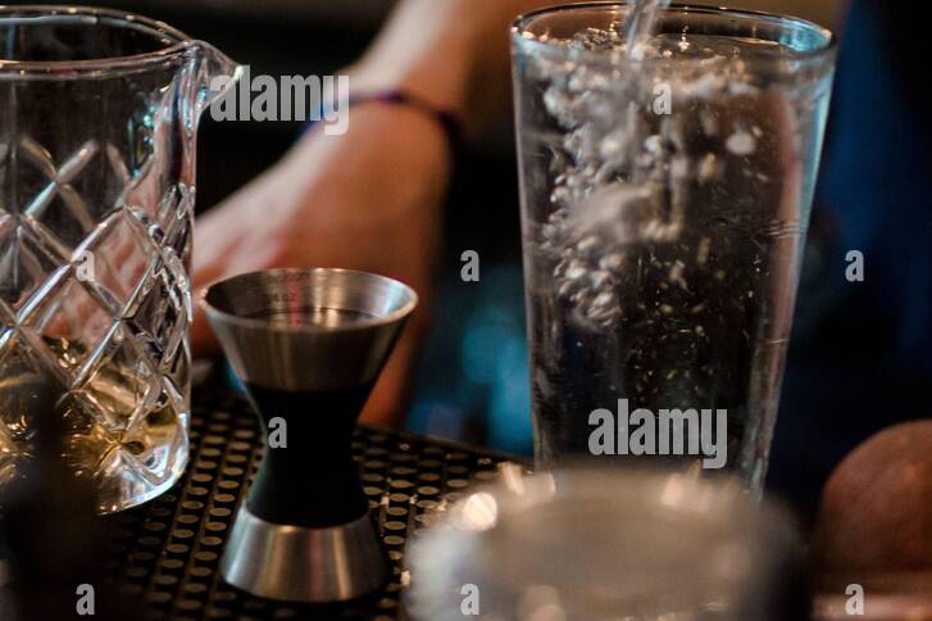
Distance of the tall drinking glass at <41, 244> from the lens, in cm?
Approximately 83.0 centimetres

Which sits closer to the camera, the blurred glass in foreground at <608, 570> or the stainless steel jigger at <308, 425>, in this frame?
The blurred glass in foreground

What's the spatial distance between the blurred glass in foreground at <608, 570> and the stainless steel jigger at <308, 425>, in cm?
Approximately 13.0 centimetres

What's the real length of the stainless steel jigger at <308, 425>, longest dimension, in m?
Approximately 0.093 metres

